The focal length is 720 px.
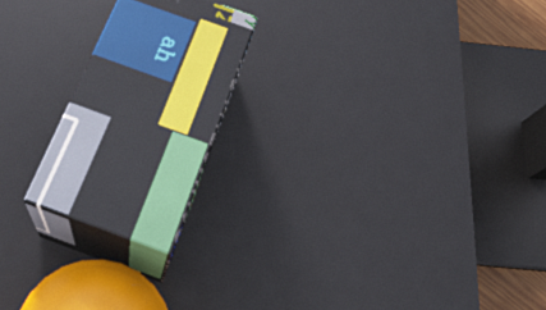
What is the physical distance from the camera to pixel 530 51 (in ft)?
2.410

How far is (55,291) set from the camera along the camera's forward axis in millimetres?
306

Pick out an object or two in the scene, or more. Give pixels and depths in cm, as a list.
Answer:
- box (141, 127): 32.6 cm

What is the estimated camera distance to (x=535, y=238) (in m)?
0.666

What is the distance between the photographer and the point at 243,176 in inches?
15.89

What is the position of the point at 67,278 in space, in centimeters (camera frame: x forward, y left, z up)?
(31.1, 9.0, -5.4)

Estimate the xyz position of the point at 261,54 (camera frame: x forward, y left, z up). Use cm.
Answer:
(43.2, 0.7, 6.1)

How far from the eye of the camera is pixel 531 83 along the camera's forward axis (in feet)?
2.368

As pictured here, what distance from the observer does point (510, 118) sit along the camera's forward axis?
704 millimetres

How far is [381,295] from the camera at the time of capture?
1.301 feet

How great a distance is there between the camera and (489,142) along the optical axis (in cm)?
69.0
